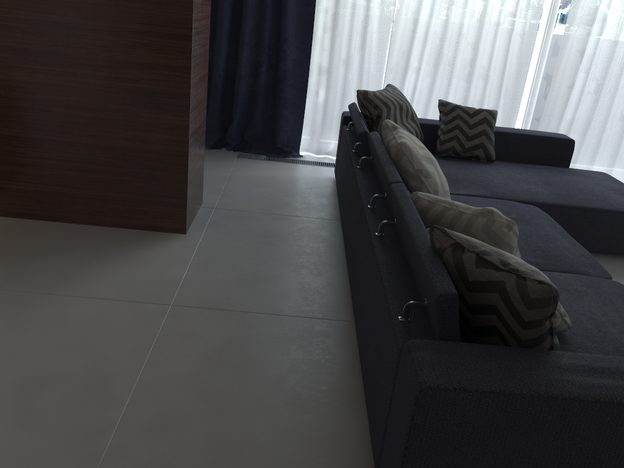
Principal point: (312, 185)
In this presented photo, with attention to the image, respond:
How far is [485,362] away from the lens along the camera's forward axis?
1.22 metres

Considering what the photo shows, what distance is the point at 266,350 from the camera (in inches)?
78.1

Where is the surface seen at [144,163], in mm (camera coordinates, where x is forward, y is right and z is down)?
(2682, -837, -114)

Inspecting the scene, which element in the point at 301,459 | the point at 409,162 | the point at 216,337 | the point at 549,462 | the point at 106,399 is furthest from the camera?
the point at 409,162

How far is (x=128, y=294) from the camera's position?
2.23m

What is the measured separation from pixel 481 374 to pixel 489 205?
1.75 meters

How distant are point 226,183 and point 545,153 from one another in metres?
2.22

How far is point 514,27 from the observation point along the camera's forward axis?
160 inches

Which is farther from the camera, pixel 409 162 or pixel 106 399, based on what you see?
pixel 409 162

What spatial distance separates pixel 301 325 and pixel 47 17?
179cm

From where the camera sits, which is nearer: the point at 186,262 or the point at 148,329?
the point at 148,329

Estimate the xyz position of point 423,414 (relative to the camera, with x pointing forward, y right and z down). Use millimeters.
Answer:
(1156, 239, 491)

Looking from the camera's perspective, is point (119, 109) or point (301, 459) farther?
point (119, 109)

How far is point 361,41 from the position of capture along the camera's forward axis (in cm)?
412

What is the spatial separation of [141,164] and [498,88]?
287 centimetres

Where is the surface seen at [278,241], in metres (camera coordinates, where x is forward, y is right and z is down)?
(2.86, -0.18, 0.29)

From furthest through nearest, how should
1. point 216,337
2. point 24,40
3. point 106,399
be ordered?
point 24,40 → point 216,337 → point 106,399

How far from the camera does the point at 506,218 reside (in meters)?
1.73

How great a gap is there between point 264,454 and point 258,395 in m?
0.24

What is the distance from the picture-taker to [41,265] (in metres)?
2.37

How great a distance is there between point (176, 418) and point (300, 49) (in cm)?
305

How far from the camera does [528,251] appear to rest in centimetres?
231

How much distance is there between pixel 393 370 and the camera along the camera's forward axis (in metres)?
1.38
